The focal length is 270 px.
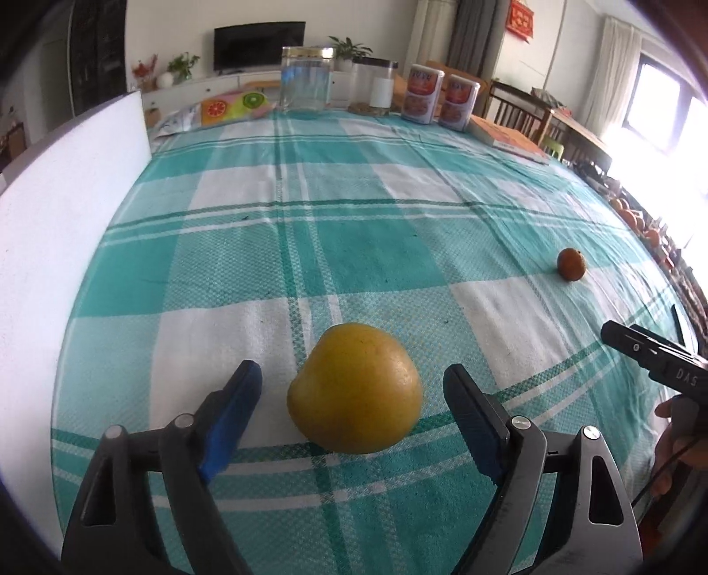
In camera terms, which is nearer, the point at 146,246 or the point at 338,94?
the point at 146,246

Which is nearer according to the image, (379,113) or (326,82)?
(326,82)

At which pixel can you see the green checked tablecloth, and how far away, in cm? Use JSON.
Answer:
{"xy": [354, 248], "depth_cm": 17.8}

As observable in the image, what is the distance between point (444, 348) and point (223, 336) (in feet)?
0.377

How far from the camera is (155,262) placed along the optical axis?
0.490 feet

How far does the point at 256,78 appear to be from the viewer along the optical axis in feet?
5.932

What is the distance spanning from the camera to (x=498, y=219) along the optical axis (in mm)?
237

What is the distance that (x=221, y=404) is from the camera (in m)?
0.077

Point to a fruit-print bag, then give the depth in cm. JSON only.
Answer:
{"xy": [230, 106], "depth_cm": 31.9}

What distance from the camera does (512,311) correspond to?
0.161 meters

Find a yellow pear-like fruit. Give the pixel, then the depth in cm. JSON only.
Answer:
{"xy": [354, 389], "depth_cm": 8.1}

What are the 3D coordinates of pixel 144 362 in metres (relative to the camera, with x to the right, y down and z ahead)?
(-0.106, 0.036, 0.107)

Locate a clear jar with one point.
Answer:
(306,83)

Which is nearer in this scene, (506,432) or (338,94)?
(506,432)

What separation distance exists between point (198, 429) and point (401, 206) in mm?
212

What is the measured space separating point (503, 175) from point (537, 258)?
0.652ft

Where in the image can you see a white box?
(67, 230)

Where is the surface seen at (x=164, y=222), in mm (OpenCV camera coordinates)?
(-147, -56, 175)

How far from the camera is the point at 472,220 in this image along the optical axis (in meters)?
0.225

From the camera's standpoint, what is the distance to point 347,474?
0.308ft

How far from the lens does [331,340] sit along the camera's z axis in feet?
0.305

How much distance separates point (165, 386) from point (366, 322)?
108 mm
